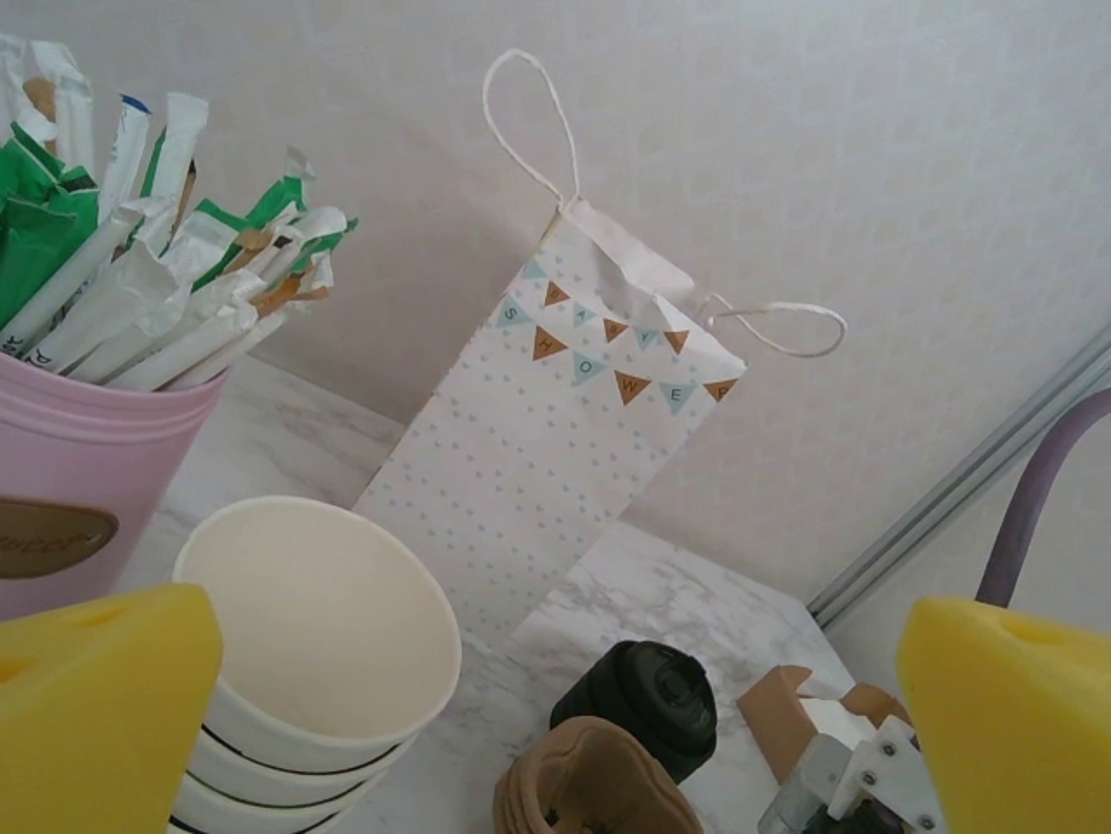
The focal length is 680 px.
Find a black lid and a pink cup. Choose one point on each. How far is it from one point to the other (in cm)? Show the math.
Black lid: pixel (665, 687), depth ≈ 42.7 cm
Pink cup: pixel (91, 452), depth ≈ 22.8 cm
Gap in the image plane ≈ 27.8 cm
Depth gap = 42.7 - 22.8 = 19.9 cm
Distance = √(gap in the image plane² + depth gap²) = √(27.8² + 19.9²) = 34.2 cm
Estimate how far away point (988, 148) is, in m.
0.64
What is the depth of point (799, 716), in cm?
56.1
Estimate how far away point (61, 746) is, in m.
0.07
